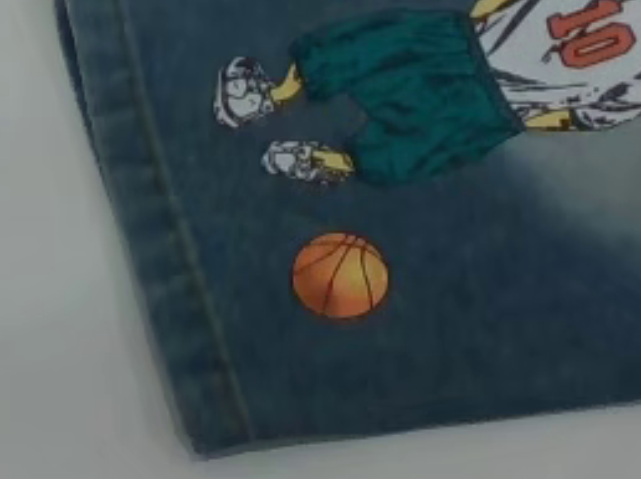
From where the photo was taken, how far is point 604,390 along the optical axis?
41.4 cm

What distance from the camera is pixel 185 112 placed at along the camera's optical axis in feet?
1.50

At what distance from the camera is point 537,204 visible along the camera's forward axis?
0.44 meters

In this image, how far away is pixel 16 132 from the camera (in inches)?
18.15

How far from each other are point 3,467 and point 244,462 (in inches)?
2.62

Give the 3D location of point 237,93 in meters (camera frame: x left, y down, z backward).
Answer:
(0.025, -0.044, -0.458)

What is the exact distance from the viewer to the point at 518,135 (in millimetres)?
454

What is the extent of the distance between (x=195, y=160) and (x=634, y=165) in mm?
127

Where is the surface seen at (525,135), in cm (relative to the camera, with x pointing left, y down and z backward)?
(-6.0, -3.1, -45.4)

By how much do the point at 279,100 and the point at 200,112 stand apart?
0.02 meters

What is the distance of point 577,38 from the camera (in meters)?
0.47

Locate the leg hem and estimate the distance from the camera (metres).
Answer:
(147, 239), 0.438 metres

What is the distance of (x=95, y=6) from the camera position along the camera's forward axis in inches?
18.79

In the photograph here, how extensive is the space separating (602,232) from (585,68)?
5.5 centimetres

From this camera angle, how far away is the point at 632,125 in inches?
17.88
